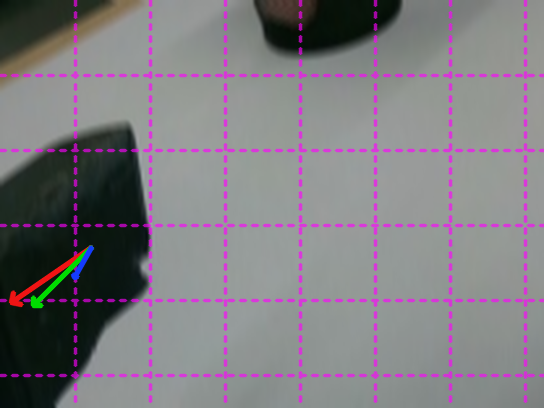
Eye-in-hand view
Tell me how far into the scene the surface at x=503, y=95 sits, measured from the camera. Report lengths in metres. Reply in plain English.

From where the picture was taken, the surface at x=503, y=95 is about 0.234 m away.

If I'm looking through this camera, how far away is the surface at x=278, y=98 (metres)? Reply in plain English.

The surface at x=278, y=98 appears at a camera distance of 0.288 m.

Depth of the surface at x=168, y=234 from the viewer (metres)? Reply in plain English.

The surface at x=168, y=234 appears at a camera distance of 0.237 m.

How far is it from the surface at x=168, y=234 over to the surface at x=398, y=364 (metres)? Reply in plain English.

The vector from the surface at x=168, y=234 to the surface at x=398, y=364 has a length of 0.114 m.

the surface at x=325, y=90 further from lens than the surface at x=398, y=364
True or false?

True

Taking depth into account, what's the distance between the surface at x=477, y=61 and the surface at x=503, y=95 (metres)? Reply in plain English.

The Euclidean distance from the surface at x=477, y=61 to the surface at x=503, y=95 measures 0.032 m.

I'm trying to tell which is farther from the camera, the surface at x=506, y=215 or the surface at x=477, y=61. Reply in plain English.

Of the surface at x=506, y=215 and the surface at x=477, y=61, the one sitting further away is the surface at x=477, y=61.

